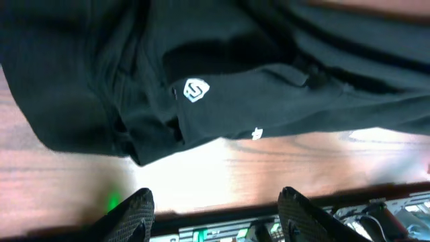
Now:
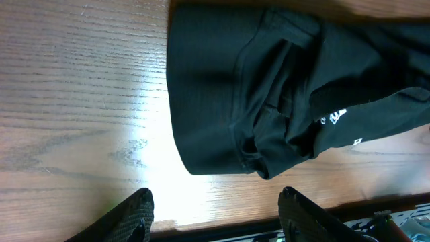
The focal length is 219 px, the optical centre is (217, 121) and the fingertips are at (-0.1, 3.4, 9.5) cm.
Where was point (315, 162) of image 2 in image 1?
[311, 148]
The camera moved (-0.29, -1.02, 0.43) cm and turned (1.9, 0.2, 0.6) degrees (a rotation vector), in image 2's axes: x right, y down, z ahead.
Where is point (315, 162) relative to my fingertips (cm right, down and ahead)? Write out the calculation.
In image 1: (311, 148)
Lens distortion: small
Without the rotation = (311, 148) rotated by (-1.9, -0.2, -0.6) degrees = (311, 154)
Disparity in y = 154 - 162 = -8 px, too small to triangulate
Depth ≈ 32.1 cm
Right of the camera = (x - centre x) * depth / focal length = (315 - 217) * 32.1 / 219 = 14.4 cm
Down from the camera = (y - centre y) * depth / focal length = (162 - 121) * 32.1 / 219 = 6.0 cm
From the fingertips = (right, down, depth) - fingertips = (14.4, 6.0, 32.1) - (-0.1, 3.4, 9.5) = (14.5, 2.6, 22.6) cm
Between the fingers? no
